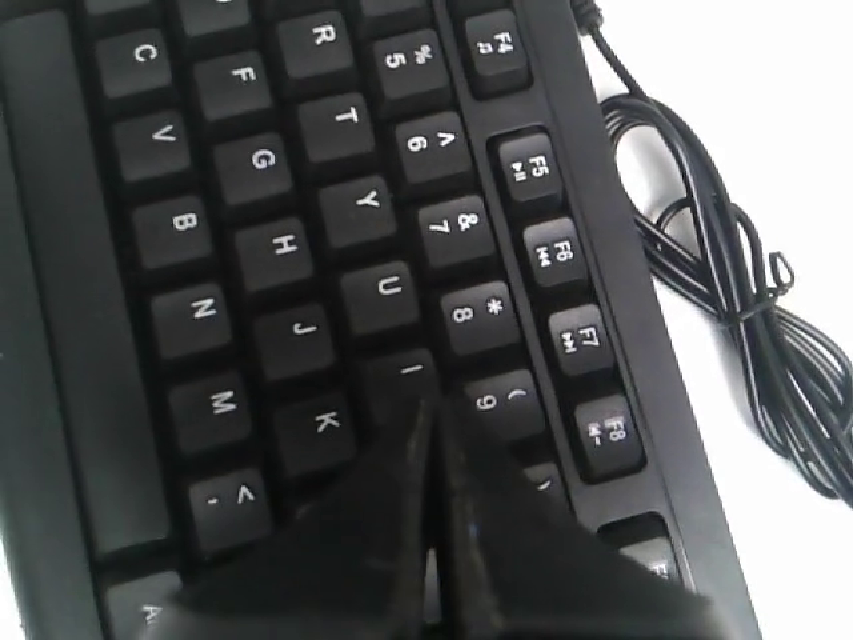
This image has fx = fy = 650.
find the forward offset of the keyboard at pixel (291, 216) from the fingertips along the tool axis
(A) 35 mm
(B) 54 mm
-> A
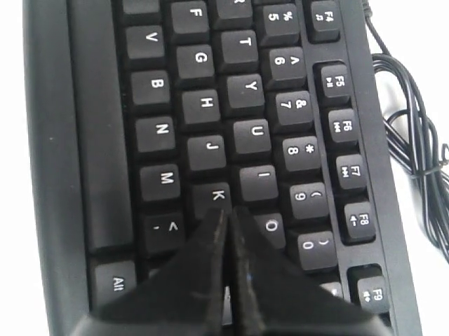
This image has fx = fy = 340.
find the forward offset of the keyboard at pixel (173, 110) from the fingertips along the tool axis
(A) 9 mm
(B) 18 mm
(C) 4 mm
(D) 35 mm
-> D
